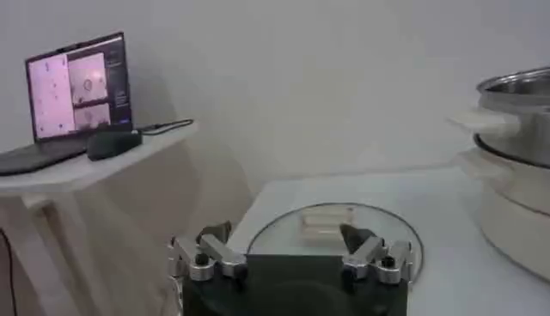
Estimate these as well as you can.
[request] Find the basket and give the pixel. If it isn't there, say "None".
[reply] None
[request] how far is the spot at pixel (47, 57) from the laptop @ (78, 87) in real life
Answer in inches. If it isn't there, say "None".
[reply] 6.1
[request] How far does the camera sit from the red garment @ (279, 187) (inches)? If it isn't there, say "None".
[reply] None
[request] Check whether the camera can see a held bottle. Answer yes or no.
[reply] No
